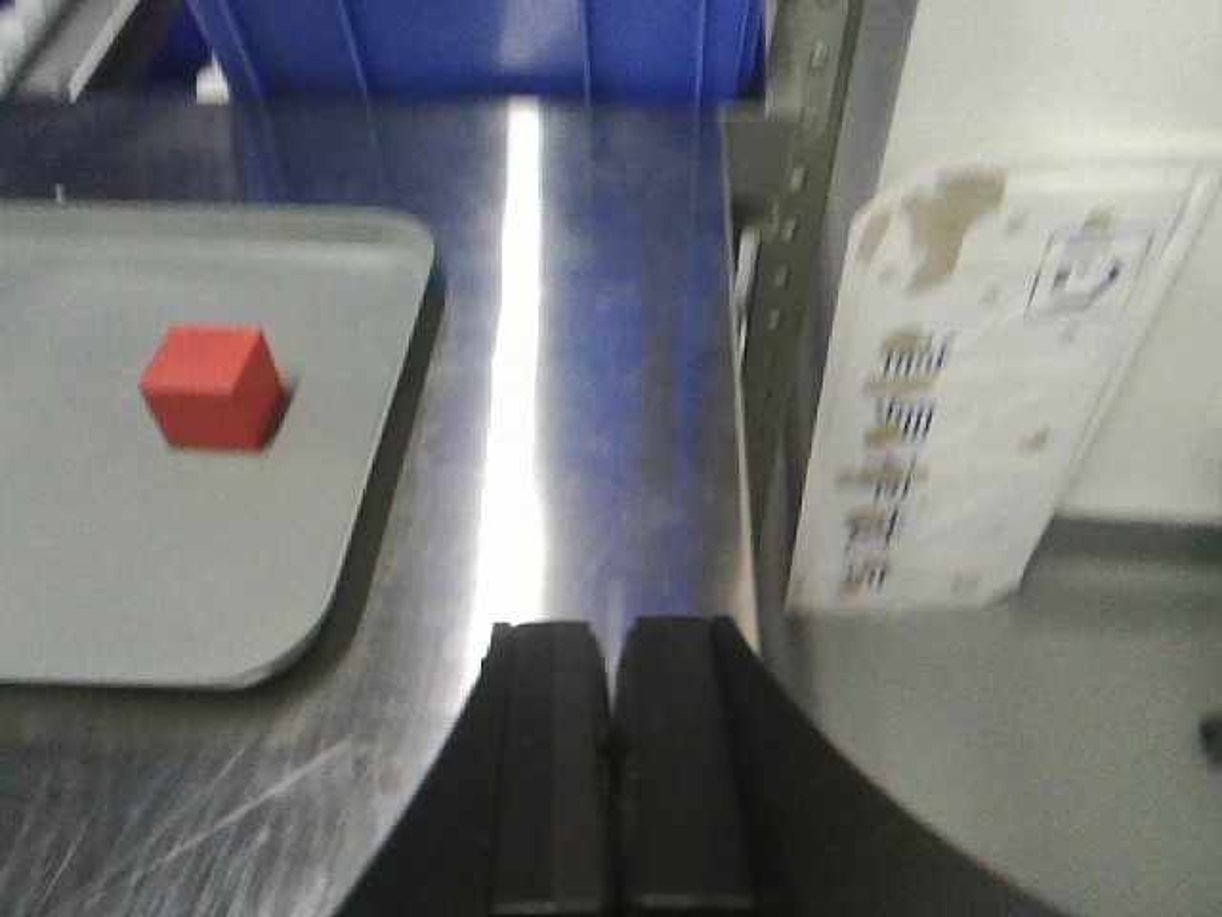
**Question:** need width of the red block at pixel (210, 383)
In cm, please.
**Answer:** Somewhere near 5.1 cm.

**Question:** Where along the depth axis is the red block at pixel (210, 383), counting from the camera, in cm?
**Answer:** 33.7 cm from the camera.

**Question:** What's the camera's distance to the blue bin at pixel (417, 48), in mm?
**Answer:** Looks like 544 mm.

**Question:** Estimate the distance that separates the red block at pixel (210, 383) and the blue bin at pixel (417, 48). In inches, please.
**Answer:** About 11.4 in apart.

